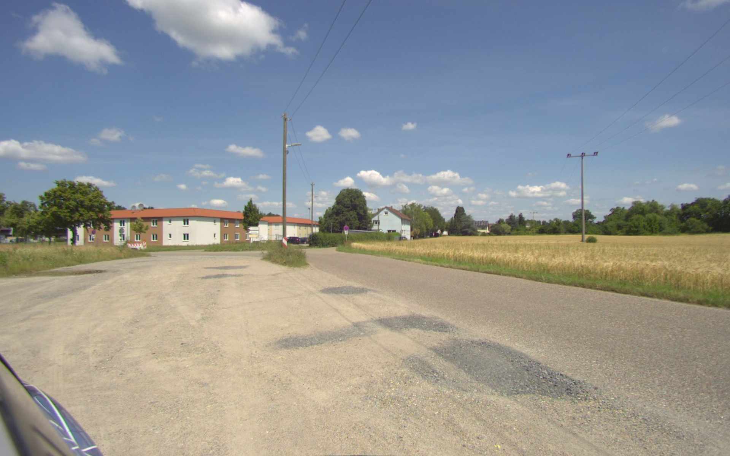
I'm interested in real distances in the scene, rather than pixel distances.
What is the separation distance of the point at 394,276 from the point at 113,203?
58.1 meters

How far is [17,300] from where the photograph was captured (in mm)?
9626

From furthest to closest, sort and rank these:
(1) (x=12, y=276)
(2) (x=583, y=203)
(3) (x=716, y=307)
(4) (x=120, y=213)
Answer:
(4) (x=120, y=213) → (2) (x=583, y=203) → (1) (x=12, y=276) → (3) (x=716, y=307)

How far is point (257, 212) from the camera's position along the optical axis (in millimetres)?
50653

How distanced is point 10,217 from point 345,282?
2679 inches

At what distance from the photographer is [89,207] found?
51990 mm

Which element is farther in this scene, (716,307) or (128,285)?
(128,285)

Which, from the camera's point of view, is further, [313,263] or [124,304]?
[313,263]

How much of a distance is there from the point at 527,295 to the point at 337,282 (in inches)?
216

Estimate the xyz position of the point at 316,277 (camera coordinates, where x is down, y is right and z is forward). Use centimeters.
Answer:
(175, -154, 1350)

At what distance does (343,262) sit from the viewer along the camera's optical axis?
19228mm

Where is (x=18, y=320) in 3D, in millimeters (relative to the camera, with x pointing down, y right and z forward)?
(1738, -6484, 7203)

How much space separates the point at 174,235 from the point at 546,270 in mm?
72522

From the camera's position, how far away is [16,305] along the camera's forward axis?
9045 mm

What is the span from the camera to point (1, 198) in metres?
65.2

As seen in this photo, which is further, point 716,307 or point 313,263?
point 313,263

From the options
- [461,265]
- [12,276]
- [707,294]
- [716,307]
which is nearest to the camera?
[716,307]

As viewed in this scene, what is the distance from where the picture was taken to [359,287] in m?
10.4

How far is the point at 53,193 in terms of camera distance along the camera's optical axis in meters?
50.7

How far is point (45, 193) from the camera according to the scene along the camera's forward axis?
5057cm

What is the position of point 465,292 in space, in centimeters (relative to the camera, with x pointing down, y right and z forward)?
(150, 250, 888)

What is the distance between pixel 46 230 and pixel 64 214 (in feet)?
25.9

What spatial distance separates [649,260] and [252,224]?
44162 millimetres
